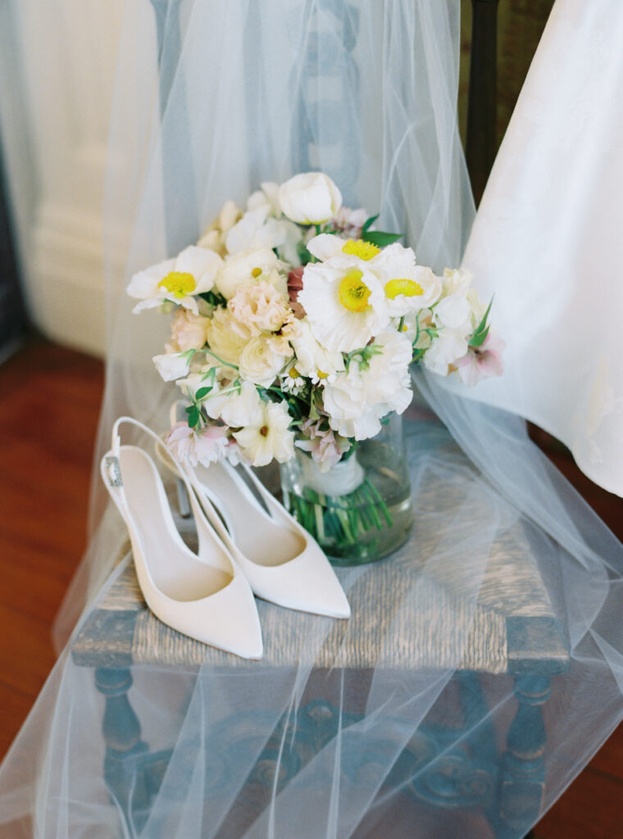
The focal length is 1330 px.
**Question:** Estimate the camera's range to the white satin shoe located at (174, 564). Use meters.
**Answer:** 1.106 m.

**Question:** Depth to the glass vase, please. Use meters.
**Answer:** 1.081 m.

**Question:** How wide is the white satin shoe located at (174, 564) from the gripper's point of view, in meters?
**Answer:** 0.074 m.

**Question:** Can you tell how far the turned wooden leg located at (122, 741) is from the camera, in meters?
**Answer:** 1.080 m.

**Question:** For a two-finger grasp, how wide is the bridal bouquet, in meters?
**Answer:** 0.251 m.

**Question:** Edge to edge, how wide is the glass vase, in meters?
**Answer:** 0.099 m.

